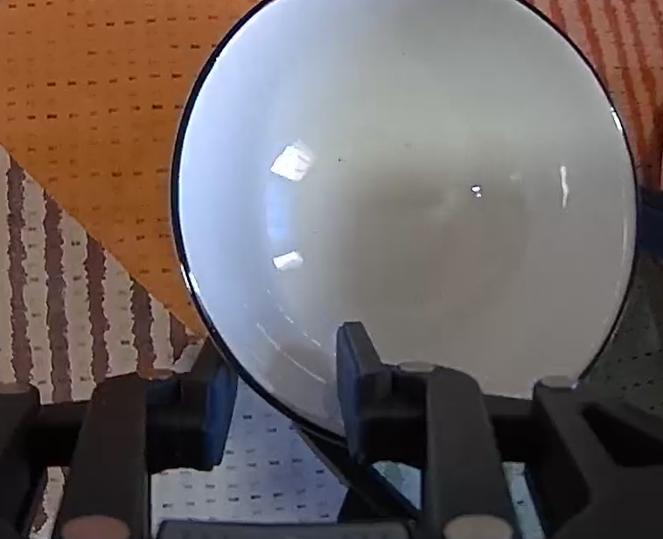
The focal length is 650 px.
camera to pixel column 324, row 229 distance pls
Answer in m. 0.168 m
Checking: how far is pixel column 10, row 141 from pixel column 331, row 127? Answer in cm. 10.1 cm
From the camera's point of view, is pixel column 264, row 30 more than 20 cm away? no
